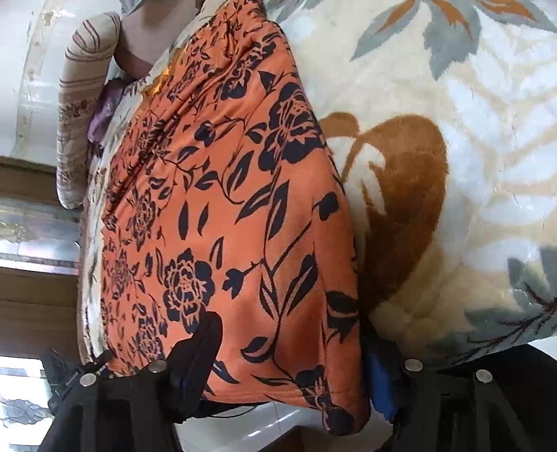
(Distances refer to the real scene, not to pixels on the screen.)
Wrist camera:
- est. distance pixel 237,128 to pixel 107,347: 0.464 metres
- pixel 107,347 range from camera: 0.369 metres
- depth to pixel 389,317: 0.102 metres
